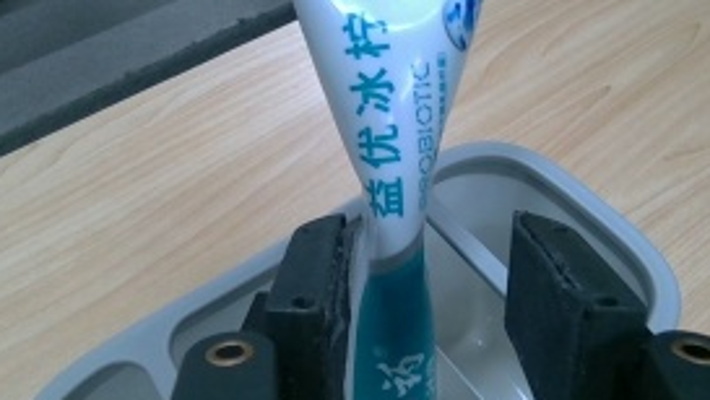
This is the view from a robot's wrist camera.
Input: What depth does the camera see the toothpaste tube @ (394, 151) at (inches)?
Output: 3.5 in.
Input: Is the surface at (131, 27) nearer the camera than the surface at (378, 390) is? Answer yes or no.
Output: No
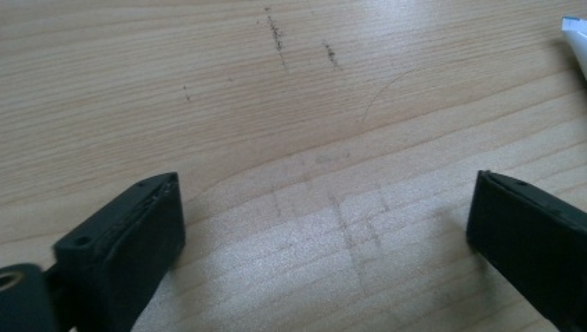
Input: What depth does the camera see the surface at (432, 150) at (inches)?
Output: 4.3 in.
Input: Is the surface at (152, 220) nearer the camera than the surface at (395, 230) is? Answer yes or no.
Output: Yes
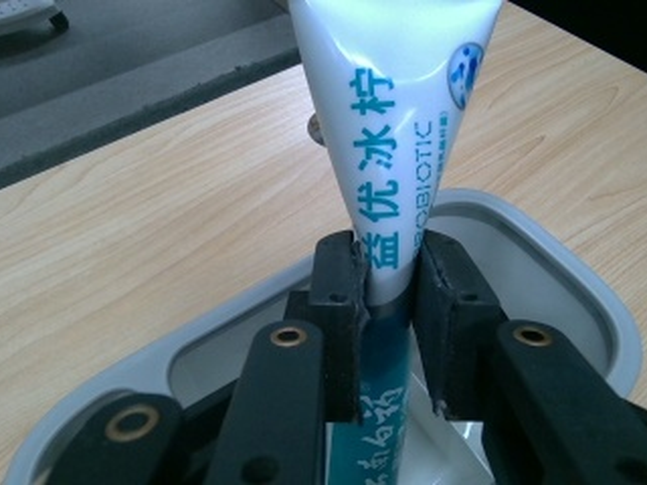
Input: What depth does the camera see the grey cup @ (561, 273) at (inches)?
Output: 4.9 in.
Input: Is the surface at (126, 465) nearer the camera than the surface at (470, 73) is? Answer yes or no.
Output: Yes
